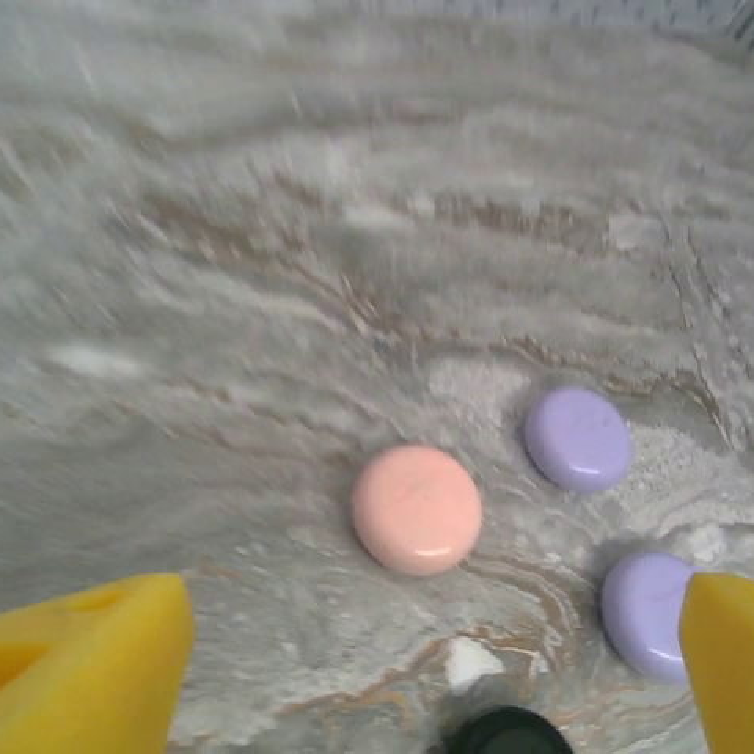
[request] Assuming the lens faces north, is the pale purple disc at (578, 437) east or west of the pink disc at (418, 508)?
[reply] east
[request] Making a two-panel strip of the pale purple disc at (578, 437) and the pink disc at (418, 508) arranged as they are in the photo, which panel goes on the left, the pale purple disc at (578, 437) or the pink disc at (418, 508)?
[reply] the pink disc
